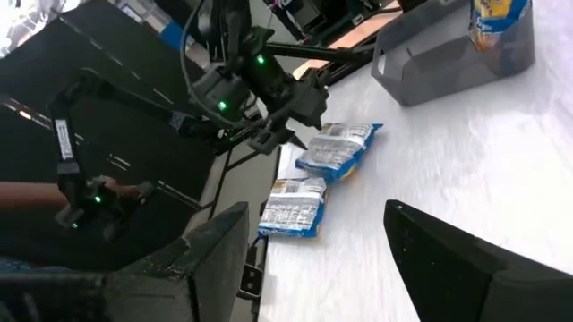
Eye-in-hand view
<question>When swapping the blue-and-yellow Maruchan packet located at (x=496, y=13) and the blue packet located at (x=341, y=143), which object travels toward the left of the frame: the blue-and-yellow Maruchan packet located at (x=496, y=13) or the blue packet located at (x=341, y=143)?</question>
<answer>the blue-and-yellow Maruchan packet</answer>
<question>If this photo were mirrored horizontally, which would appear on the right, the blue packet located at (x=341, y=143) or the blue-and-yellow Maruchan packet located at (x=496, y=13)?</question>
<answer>the blue packet</answer>
